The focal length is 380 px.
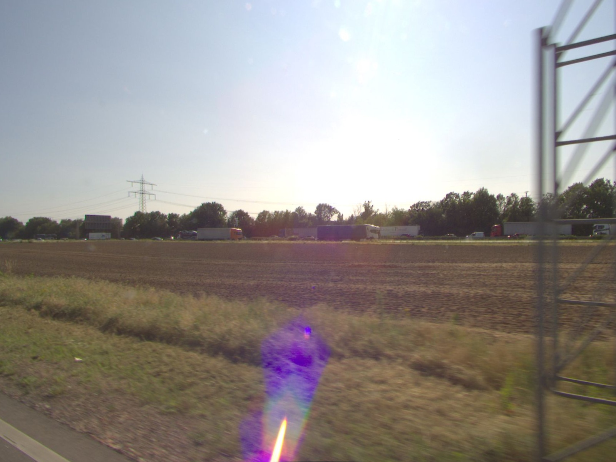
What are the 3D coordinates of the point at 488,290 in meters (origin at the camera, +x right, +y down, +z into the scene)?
(5.72, 1.80, 11.73)

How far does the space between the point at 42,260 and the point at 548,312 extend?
39.3 metres

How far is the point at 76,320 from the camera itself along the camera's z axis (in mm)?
7552

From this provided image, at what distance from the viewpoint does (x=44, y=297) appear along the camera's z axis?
897 centimetres

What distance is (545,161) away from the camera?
7.26 ft

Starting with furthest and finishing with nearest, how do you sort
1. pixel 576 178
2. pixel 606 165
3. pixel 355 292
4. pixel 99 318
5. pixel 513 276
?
pixel 513 276 → pixel 355 292 → pixel 99 318 → pixel 606 165 → pixel 576 178

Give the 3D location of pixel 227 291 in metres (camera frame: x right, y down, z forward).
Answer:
(-2.82, 2.05, 13.37)

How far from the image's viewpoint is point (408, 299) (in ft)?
34.9

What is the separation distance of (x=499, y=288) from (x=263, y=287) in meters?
8.22

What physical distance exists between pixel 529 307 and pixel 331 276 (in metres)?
9.34

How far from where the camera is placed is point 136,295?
9.36 m

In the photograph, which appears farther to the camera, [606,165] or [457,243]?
[457,243]

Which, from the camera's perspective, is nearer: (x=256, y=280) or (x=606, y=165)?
(x=606, y=165)

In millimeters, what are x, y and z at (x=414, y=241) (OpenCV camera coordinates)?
(21500, 2117, 75084)

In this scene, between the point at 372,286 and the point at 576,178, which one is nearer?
the point at 576,178

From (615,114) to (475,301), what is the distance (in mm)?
8624

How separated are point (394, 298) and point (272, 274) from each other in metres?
9.31

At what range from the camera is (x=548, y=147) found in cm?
224

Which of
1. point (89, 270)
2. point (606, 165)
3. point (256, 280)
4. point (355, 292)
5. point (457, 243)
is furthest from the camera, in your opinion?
point (457, 243)

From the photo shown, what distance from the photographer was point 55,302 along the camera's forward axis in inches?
336

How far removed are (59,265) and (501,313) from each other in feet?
105

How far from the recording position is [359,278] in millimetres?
16029

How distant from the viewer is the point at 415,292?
455 inches
